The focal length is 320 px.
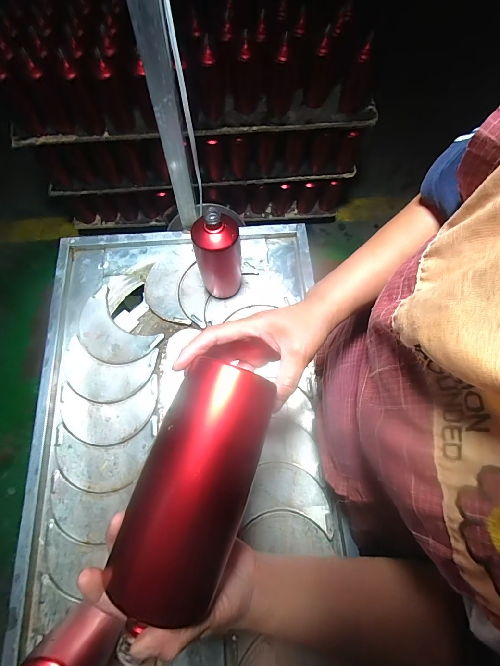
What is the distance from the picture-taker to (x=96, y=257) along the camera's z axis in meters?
0.700

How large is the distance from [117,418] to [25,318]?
1.038m

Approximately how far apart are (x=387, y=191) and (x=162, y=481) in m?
1.641

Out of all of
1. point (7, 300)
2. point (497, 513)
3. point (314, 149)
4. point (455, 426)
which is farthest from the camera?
point (7, 300)

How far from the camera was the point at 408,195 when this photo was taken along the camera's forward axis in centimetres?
154.3

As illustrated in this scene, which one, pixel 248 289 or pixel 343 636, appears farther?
pixel 248 289

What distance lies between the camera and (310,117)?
3.547ft

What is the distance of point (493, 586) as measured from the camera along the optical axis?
0.552 feet

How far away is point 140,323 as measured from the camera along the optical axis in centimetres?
65.6

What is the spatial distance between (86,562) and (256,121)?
127.9cm

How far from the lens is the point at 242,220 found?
1418 mm

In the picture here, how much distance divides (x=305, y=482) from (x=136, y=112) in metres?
1.148

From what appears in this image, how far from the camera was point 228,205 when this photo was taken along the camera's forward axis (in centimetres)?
138.4

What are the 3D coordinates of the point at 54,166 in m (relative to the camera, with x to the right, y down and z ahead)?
(-0.687, -0.584, 1.112)

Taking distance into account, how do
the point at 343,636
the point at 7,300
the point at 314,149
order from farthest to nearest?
1. the point at 7,300
2. the point at 314,149
3. the point at 343,636

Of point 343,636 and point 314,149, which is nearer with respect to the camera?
point 343,636

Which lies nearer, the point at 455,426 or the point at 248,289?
the point at 455,426

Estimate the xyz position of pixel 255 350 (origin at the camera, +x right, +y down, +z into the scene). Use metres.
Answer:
(0.005, 0.017, 0.314)

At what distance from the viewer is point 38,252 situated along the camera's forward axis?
135.2 cm

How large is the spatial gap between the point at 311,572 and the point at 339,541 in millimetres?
283

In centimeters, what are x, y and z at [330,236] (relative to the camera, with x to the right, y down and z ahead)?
(37.9, -45.6, 149.7)

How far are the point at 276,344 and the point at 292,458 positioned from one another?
1.197ft

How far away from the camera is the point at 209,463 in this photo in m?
0.289
